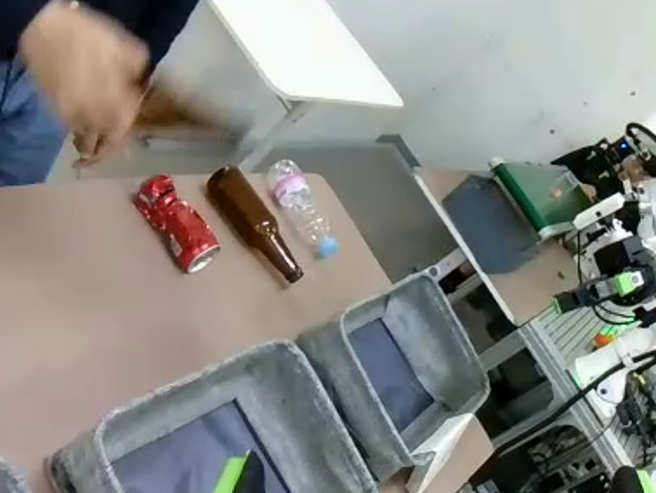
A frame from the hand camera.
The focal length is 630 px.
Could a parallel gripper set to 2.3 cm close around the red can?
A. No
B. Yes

A

